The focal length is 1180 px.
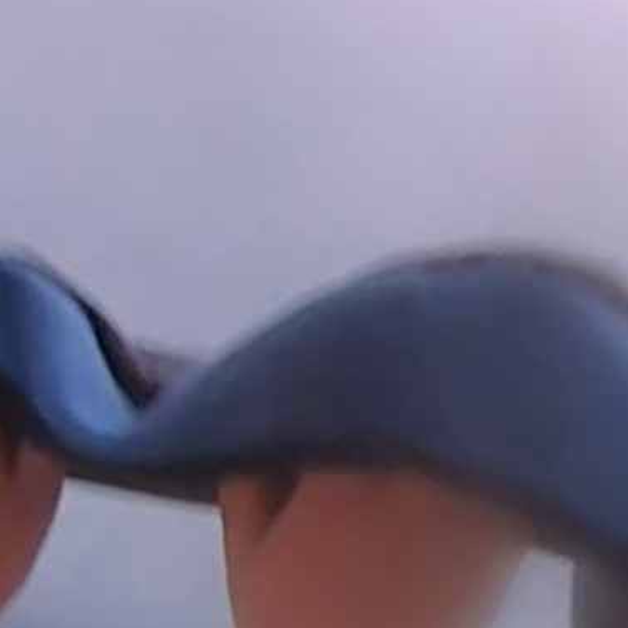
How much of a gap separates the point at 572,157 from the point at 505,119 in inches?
2.30

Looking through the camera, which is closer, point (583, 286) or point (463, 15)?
point (583, 286)

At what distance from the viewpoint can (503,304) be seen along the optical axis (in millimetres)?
284

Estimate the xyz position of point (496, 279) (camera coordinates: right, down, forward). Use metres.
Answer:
(0.043, -0.008, 0.285)

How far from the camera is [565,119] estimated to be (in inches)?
34.30

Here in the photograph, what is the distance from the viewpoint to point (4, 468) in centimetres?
36.4

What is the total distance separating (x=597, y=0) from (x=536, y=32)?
0.043 metres

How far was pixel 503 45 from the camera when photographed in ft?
2.784

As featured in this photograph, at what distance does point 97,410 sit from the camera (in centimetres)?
29.4

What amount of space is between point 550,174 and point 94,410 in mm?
653

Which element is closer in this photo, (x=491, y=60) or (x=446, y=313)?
(x=446, y=313)

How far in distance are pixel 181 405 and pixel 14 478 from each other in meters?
0.099

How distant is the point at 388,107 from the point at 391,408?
1.944 ft

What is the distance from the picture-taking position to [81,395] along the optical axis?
0.963 feet

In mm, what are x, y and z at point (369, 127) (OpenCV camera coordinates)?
(39, -132, 870)

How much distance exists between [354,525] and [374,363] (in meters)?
0.060

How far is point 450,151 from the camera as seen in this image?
2.904 feet

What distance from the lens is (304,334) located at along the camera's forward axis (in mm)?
299

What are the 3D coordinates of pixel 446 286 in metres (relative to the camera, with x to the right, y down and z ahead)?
(0.032, -0.006, 0.288)

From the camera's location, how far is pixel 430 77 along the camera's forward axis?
861 mm
